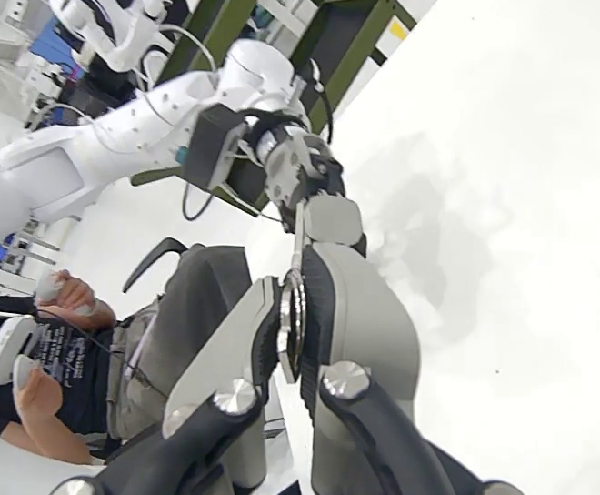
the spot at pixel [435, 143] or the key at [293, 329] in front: the key at [293, 329]
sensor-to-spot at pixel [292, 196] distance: 16.5 inches
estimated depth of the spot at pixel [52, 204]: 21.6 inches
